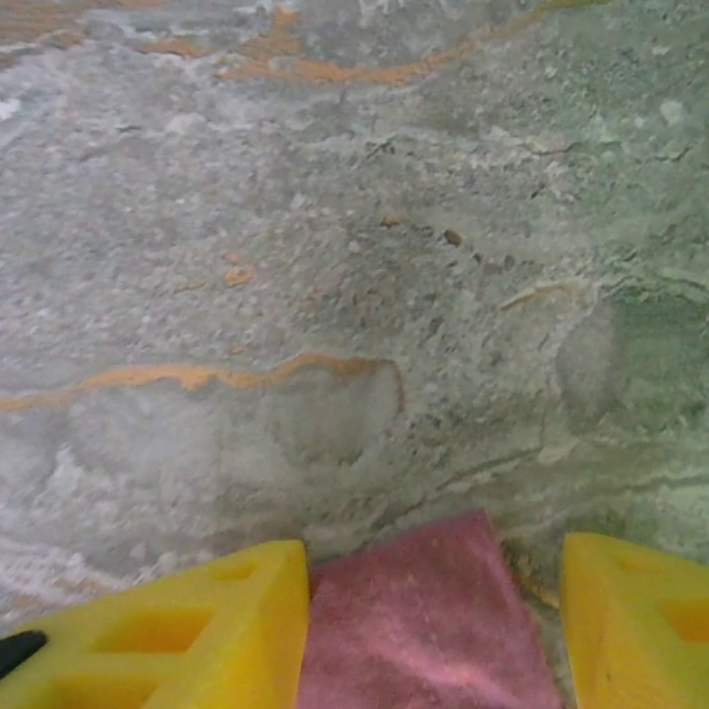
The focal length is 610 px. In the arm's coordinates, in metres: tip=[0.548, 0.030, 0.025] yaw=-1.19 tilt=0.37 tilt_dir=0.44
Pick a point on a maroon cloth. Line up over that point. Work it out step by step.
Maroon cloth: at (423, 624)
Where the gripper would land: (434, 558)
Error right in the picture ≈ -0.002 m
Error up in the picture ≈ -0.011 m
Picture right, in the arm's axes = (cos(yaw), sin(yaw)) = (cos(-1.19), sin(-1.19)) = (0.372, -0.928)
Picture up, in the arm's axes = (-sin(yaw), cos(yaw)) = (0.928, 0.372)
Move = error right * picture right + error up * picture up = -0.002 * (0.372, -0.928) + (-0.011) * (0.928, 0.372) = (-0.011, -0.002) m
Target = tip + move = (0.548, 0.030) + (-0.011, -0.002) = (0.537, 0.028) m
Length of the move = sqrt((-0.011)^2 + (-0.002)^2) = 0.011 m
Already lined up (within 0.02 m)? 0.011 < 0.02, so yes
